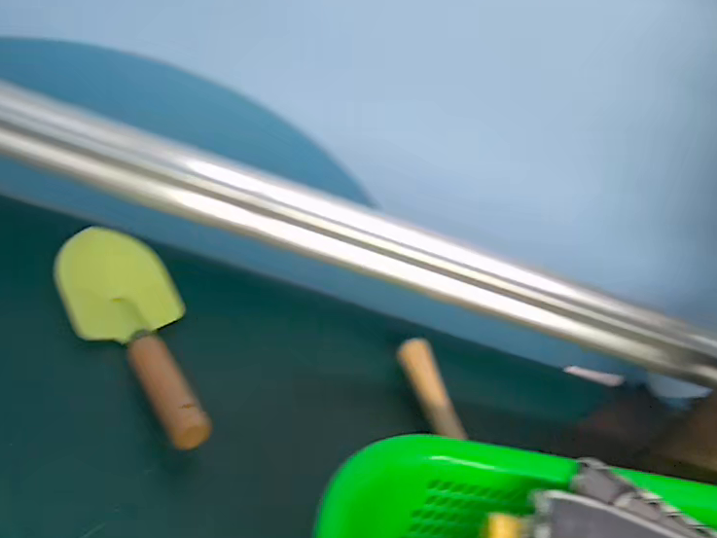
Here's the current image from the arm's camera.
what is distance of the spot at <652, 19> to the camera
38.8 cm

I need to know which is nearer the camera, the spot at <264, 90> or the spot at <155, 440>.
The spot at <155, 440>

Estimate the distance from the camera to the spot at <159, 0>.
40.5 cm

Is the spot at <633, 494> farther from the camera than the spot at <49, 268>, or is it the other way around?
The spot at <49, 268>

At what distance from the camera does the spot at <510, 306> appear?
46.7 cm

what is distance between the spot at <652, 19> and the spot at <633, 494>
24.0 cm

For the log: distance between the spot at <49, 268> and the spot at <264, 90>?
17.9 cm

